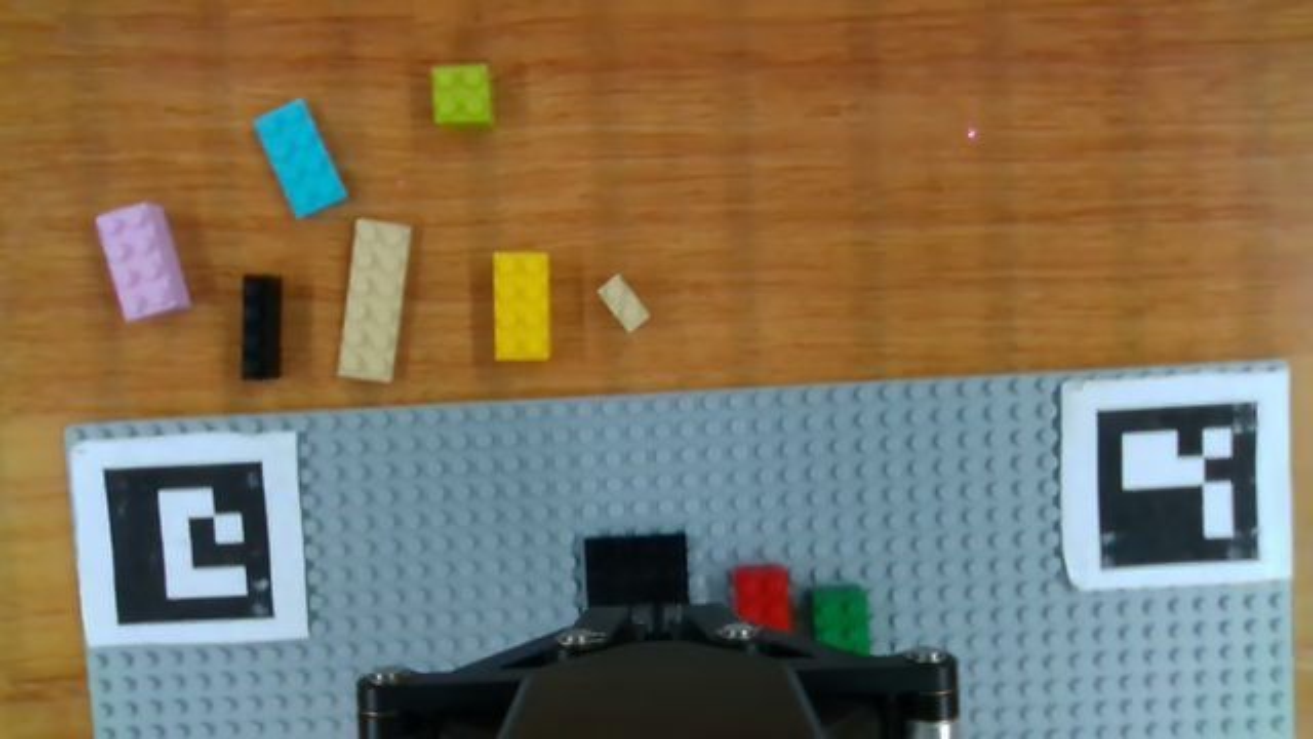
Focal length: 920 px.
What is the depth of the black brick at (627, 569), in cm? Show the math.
Real span ~ 3.1 cm
Edge pixels: (586, 572), (687, 567)
Apparent span = sqrt((687 - 586)**2 + (572 - 567)**2) = 101 px
Depth = focal length * real span / apparent span = 920 * 3.1 / 101 = 28.2 cm
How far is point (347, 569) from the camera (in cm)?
29.3
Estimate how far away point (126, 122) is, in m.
0.286
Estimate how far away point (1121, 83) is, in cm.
28.3
